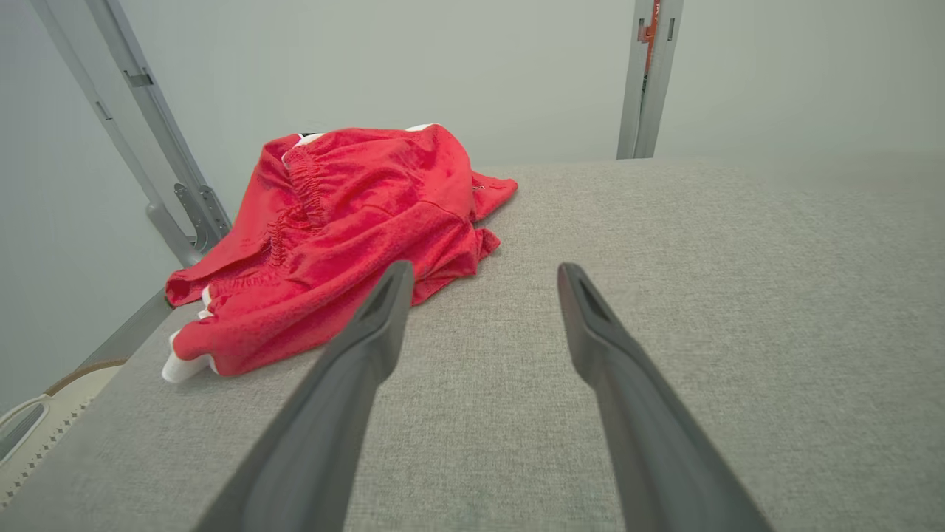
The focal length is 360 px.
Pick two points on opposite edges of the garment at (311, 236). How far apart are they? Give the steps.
Physical size ≈ 31.3 cm
Edge pixels: (167, 296), (473, 170)
Size in pixels = √((473 − 167)² + (296 − 170)²) = 331 px
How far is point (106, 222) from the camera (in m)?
0.67
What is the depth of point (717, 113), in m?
0.68
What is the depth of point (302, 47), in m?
0.69
